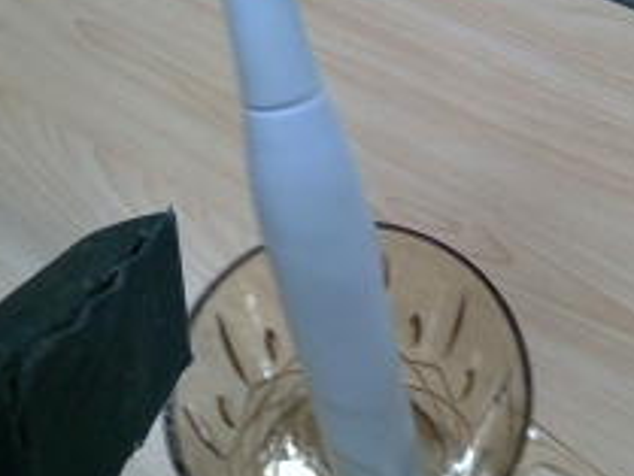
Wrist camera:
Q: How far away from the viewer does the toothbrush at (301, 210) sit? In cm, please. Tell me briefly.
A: About 12.3 cm.
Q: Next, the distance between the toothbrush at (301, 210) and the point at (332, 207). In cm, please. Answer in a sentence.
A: I get 0.6 cm.
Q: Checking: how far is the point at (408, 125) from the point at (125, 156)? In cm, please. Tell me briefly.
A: ~12.8 cm
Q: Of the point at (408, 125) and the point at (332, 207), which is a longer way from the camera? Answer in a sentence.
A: The more distant is the point at (408, 125).
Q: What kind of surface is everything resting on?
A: A light wood-grain surface.
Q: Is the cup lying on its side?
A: No, it's upright.
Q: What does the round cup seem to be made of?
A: It seems to be made of amber-tinted glass or clear plastic.
